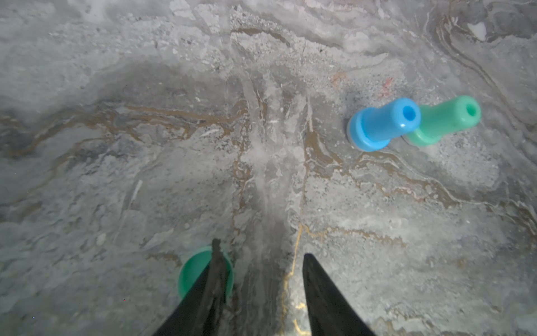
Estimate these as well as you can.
sideways alignment to the blue stamp near (377, 128): Right: 0.06 metres.
the green stamp cap near (191, 273) alignment move from the gripper's centerline: Left: 0.04 metres and down: 0.00 metres.
depth to the green stamp cap near (191, 273): 0.09 metres.
